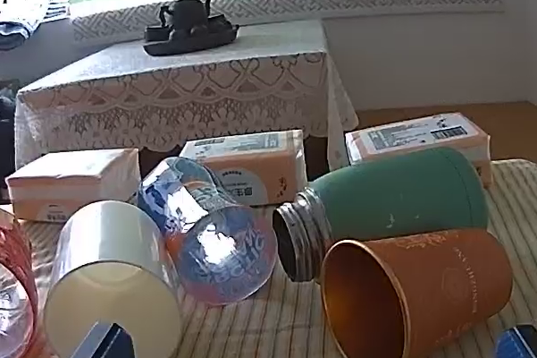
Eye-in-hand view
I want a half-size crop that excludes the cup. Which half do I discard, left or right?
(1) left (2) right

2

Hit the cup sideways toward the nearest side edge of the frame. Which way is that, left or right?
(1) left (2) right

2

